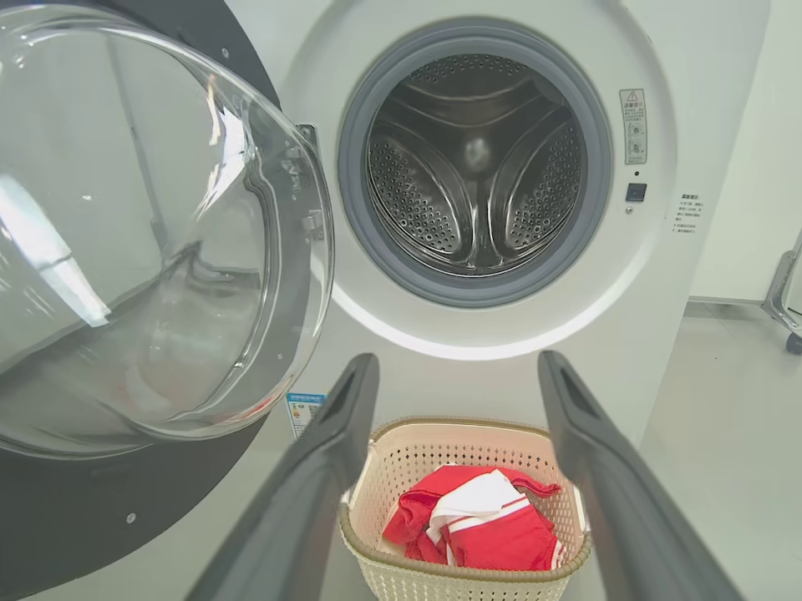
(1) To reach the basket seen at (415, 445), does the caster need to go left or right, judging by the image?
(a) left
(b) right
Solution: (a)
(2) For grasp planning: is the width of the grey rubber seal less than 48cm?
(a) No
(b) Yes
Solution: (b)
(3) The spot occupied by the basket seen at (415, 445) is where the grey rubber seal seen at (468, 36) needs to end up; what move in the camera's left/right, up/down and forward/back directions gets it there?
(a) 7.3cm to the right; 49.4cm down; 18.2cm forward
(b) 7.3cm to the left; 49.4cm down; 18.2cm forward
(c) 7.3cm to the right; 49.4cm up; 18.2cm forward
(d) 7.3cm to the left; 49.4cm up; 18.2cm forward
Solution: (b)
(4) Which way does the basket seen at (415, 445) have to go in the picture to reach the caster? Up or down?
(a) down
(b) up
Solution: (b)
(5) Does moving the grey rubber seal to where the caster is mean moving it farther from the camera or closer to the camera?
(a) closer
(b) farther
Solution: (b)
